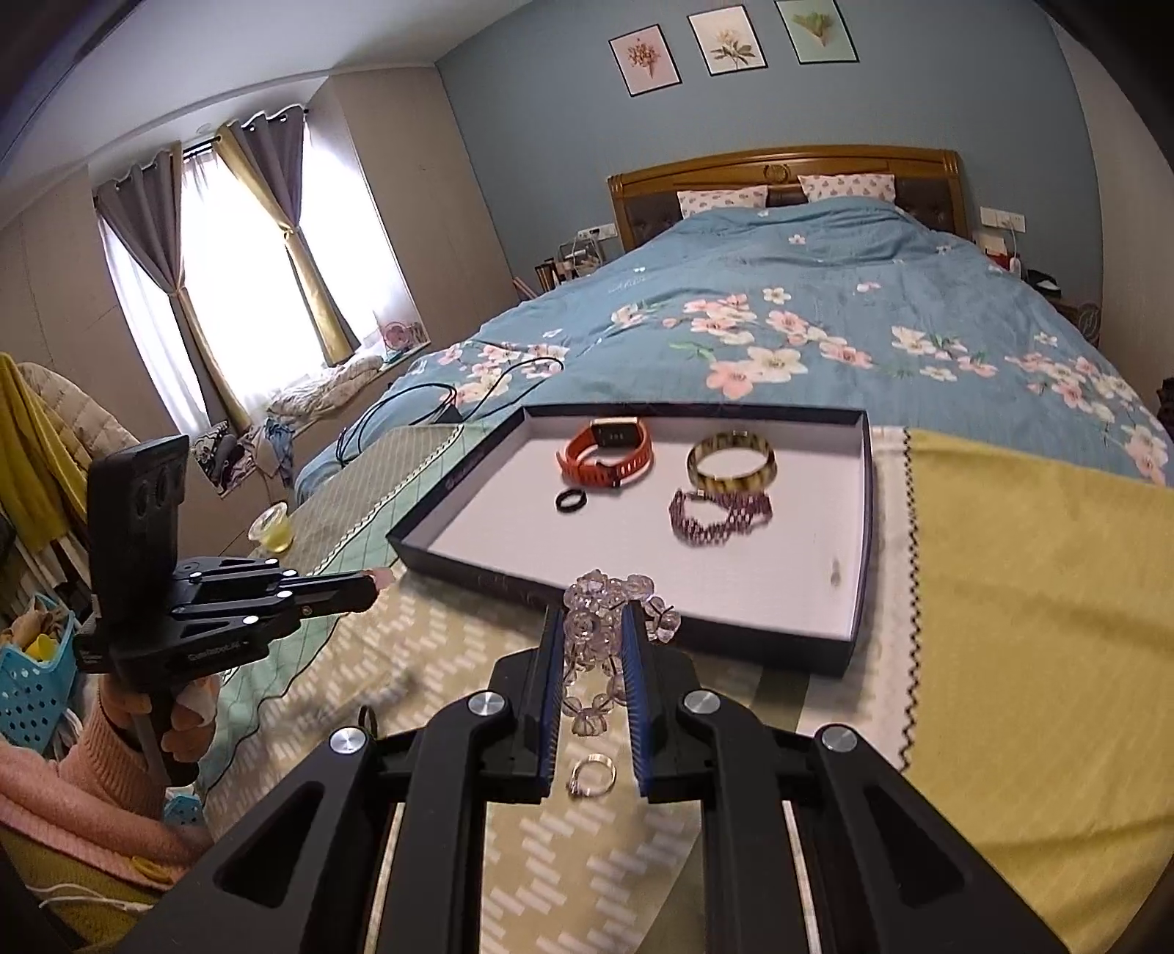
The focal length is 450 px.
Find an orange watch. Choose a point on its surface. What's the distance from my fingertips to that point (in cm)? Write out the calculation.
Where the fingertips would meet: at (593, 632), depth ≈ 12.9 cm
Orange watch: at (609, 432), depth ≈ 35.7 cm
Forward = object depth − fingertip depth = 35.7 − 12.9 = 22.8 cm
Right of the fingertips ≈ 1.5 cm
Down from the fingertips ≈ -9.7 cm
Straight-line distance = √(forward² + right² + down²) = √(22.8² + 1.5² + (-9.7)²) = 24.8 cm
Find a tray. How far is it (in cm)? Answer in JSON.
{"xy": [776, 594], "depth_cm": 21.4}
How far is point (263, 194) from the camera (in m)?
1.515
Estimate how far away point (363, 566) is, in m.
0.340
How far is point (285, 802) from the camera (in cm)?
4.8
